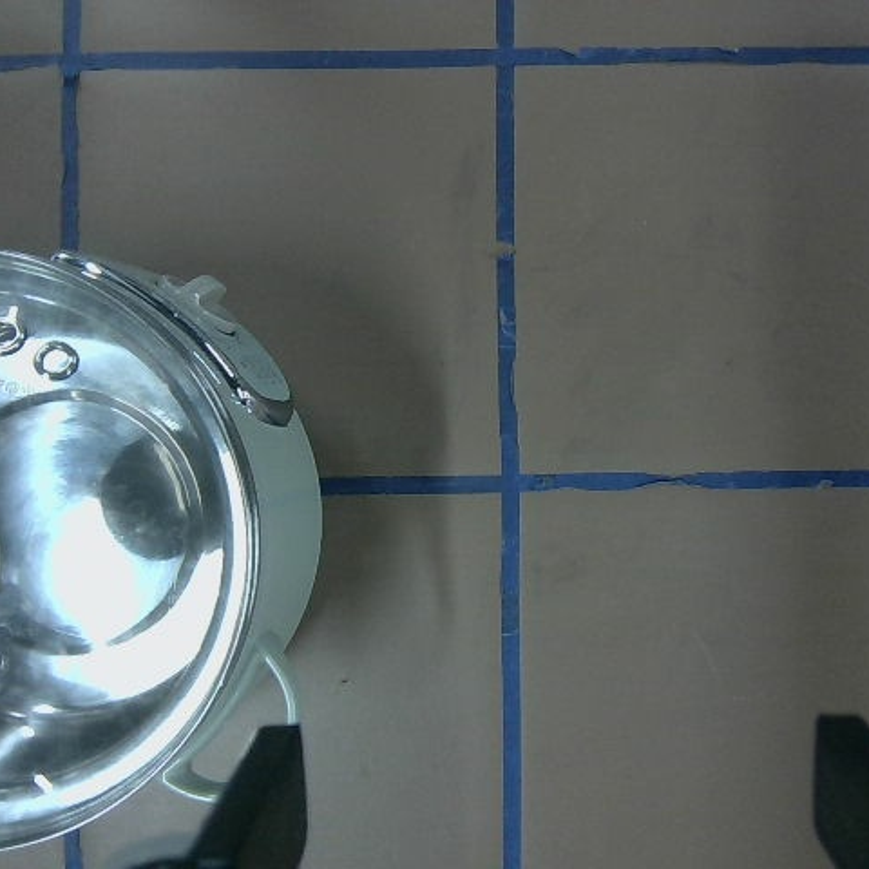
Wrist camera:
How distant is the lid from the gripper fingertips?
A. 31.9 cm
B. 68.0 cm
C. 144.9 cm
A. 31.9 cm
